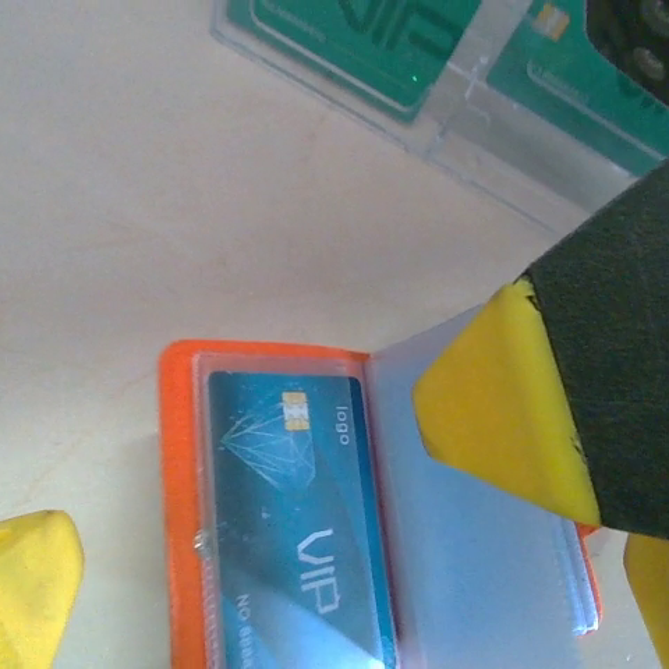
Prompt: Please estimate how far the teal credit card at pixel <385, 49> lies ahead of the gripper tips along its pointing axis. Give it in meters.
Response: 0.165 m

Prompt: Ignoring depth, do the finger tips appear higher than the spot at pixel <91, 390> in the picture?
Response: no

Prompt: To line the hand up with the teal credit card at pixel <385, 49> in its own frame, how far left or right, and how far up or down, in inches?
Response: right: 0.5 in, up: 3.1 in

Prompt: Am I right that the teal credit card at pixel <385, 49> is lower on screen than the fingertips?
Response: no

